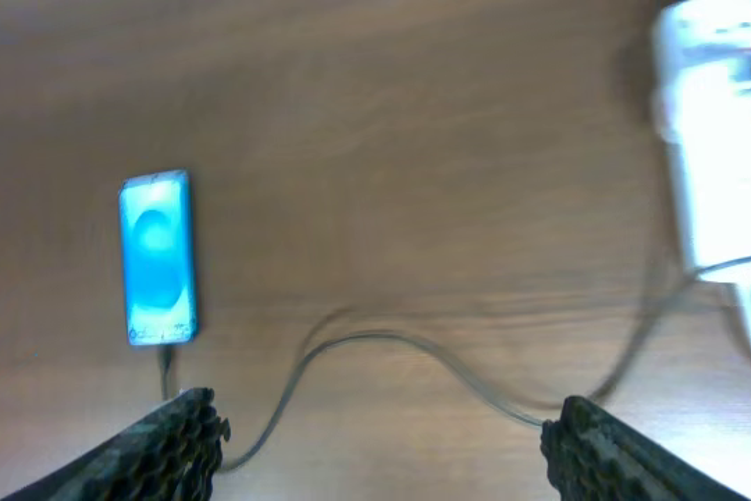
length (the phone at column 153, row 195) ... 16.3 cm
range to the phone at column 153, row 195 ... 43.6 cm
